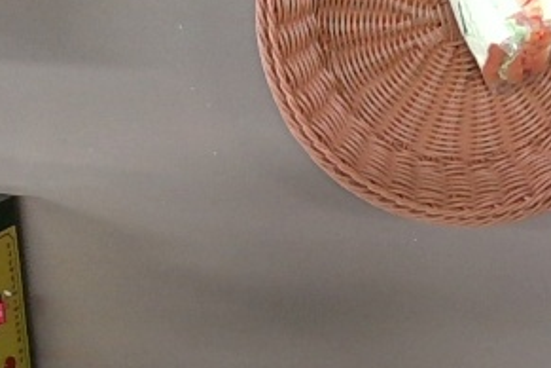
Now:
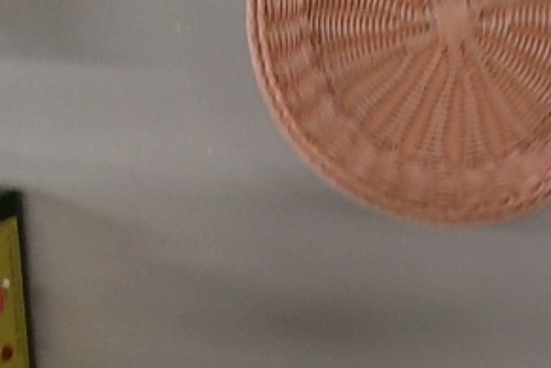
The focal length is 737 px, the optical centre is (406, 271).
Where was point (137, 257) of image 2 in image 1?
[141, 262]
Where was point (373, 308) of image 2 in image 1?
[384, 308]
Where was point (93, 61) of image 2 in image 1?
[92, 63]
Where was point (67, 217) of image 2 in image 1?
[67, 223]
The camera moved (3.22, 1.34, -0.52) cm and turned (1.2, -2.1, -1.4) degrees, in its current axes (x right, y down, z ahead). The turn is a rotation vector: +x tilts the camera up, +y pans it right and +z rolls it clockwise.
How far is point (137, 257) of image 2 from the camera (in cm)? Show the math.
Same point in image 1: (141, 262)
Lens distortion: small
With the camera's turn undone = (141, 262) rotated by (-1.2, 2.1, 1.4) degrees = (171, 271)
Shift in x = 171 - 137 = 34 px
Pixels from centre = 171 - 406 = -235 px
Depth = (focal length * move right - pixels from centre * move ahead) / shift = (737 * 3.22 - (-235) * (-0.52)) / 34 = (2373.14 - 122.2) / 34 = 2250.94 / 34 = 66.2 cm
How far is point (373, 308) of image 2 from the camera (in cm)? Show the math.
Same point in image 1: (384, 308)
Lens distortion: small
With the camera's turn undone = (384, 308) rotated by (-1.2, 2.1, 1.4) degrees = (410, 323)
Shift in x = 410 - 373 = 37 px
Pixels from centre = 410 - 406 = 4 px
Depth = (focal length * move right - pixels from centre * move ahead) / shift = (737 * 3.22 - 4 * (-0.52)) / 37 = (2373.14 - (-2.08)) / 37 = 2375.22 / 37 = 64.2 cm
